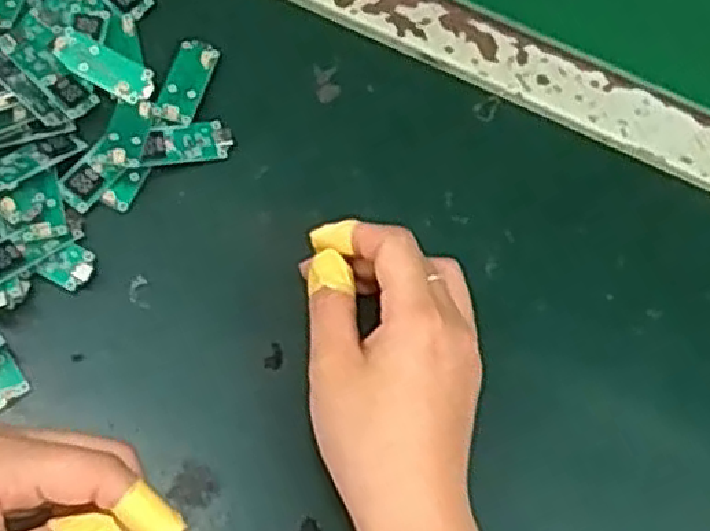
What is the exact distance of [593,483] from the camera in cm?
41.0

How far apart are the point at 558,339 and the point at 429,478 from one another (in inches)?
4.58

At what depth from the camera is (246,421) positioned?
397 mm

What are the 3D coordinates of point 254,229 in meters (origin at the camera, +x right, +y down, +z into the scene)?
(-0.046, -0.017, 0.424)

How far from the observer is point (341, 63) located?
467 mm

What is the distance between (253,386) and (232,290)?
0.04 meters

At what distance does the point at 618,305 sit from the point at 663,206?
60mm

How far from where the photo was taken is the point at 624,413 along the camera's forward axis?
1.399 ft

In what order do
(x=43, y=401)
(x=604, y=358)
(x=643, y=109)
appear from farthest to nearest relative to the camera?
(x=643, y=109) > (x=604, y=358) > (x=43, y=401)

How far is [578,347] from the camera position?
43.3cm

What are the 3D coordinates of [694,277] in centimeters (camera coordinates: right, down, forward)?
(15.8, 0.4, 45.7)

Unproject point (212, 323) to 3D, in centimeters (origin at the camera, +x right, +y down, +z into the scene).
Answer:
(-6.3, 2.5, 40.9)

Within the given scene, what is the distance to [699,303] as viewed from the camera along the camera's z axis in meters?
0.45

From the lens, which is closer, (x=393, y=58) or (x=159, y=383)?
(x=159, y=383)

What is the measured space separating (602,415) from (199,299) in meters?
0.18

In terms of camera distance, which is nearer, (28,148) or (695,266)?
(28,148)

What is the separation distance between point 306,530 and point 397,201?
152 mm

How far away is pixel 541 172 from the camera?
0.46 metres

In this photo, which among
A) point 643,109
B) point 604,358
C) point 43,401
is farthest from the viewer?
point 643,109

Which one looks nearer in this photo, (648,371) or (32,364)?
(32,364)

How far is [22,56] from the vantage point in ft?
1.37

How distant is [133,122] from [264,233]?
80mm

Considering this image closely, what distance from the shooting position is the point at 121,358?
0.40 m
